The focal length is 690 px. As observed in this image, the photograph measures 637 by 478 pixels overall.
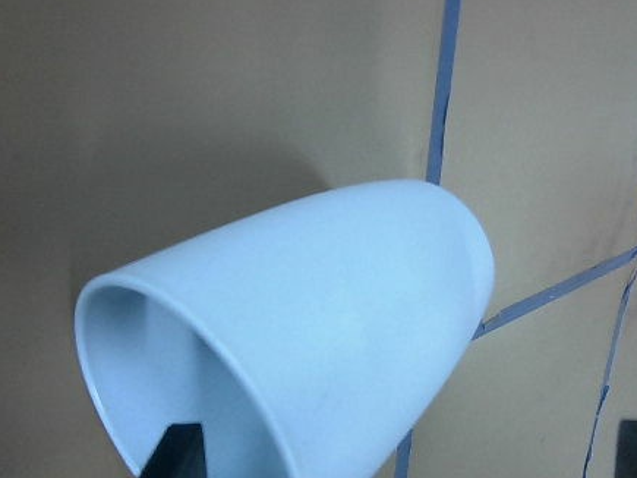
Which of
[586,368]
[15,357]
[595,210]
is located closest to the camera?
[15,357]

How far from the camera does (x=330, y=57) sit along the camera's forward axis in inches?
8.66

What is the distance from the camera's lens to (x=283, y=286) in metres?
0.153

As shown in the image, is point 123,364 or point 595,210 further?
point 595,210

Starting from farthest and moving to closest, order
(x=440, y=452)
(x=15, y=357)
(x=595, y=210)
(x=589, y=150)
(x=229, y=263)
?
1. (x=595, y=210)
2. (x=589, y=150)
3. (x=440, y=452)
4. (x=15, y=357)
5. (x=229, y=263)

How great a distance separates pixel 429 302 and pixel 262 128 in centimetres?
7.4

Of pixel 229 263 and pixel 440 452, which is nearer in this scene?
pixel 229 263

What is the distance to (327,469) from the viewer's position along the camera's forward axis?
14.5 centimetres

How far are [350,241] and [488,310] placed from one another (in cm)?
18.3

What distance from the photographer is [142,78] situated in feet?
0.585

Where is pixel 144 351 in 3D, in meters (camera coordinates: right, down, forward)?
(-0.045, 0.029, 0.181)

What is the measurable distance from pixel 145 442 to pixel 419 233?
3.62 inches

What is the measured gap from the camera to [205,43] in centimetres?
18.8

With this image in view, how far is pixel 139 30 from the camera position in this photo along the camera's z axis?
0.572ft

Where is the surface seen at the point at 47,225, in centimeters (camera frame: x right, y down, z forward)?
(-6.6, -0.3, 17.1)

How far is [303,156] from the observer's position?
0.223 metres

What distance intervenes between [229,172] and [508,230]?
0.173 metres

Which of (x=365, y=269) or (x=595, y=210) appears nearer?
(x=365, y=269)

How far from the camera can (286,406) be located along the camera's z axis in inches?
5.42

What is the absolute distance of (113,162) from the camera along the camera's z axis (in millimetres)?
178

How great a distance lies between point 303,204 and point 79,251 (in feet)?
0.192

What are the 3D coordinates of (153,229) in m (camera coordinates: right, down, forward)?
(-0.045, -0.003, 0.191)

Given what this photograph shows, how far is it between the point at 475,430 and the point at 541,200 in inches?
5.02
